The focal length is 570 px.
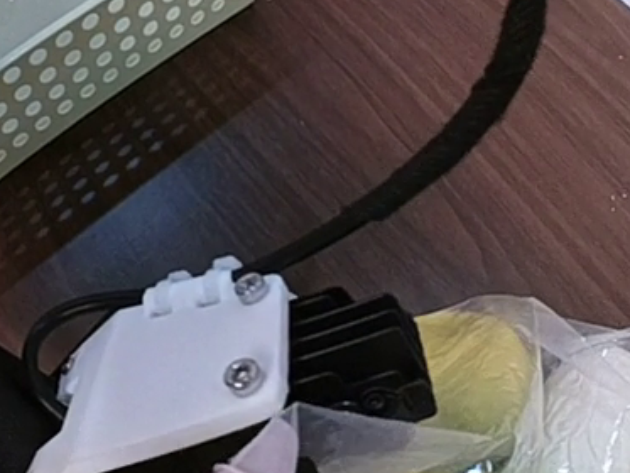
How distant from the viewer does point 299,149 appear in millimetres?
300

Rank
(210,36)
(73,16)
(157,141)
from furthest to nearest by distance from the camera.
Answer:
(210,36) → (157,141) → (73,16)

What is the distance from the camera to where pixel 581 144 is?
12.35 inches

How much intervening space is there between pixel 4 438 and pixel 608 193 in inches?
12.43

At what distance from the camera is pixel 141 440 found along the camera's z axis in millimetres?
100

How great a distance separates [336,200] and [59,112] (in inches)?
5.96

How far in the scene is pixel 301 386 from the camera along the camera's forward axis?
104mm

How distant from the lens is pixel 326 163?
0.299 meters

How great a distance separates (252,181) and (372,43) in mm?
115

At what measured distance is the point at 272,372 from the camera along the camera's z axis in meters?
0.102

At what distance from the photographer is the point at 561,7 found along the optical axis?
350mm

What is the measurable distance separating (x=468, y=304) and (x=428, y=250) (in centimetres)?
3.4

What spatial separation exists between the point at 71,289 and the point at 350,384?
20.5 cm

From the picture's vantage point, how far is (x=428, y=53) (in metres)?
0.327

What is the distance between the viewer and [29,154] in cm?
28.2

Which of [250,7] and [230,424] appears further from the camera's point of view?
[250,7]

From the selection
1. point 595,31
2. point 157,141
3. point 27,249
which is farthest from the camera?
point 595,31

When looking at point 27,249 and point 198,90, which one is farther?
point 198,90

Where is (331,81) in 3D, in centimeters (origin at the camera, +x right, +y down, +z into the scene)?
(1.0, -8.7, 31.6)

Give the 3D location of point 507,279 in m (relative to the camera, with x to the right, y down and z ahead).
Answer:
(0.099, 0.023, 0.284)

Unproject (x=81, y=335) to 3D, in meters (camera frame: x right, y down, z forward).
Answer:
(-0.111, 0.050, 0.259)

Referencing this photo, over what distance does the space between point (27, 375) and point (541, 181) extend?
0.890ft

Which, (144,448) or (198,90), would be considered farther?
(198,90)
